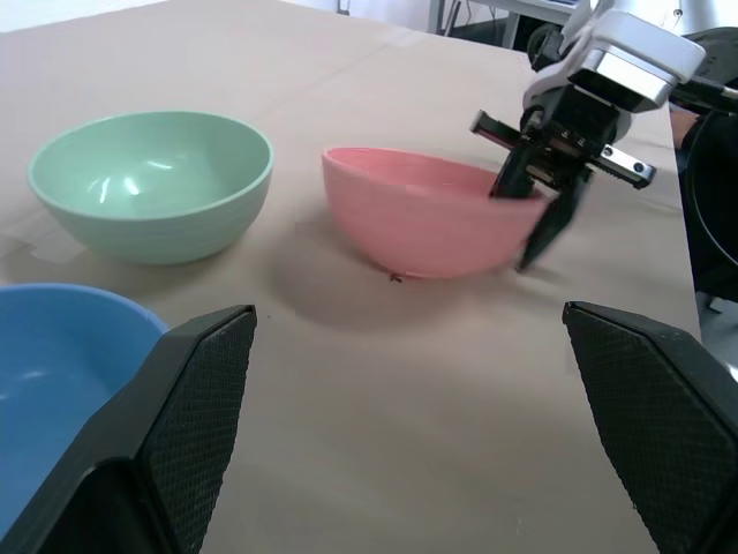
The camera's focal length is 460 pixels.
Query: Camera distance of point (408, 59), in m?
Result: about 0.629m
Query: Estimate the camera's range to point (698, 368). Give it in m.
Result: about 0.067m
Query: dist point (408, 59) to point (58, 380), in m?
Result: about 0.589m
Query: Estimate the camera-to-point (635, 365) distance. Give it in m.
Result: about 0.077m
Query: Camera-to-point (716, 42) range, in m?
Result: about 0.255m
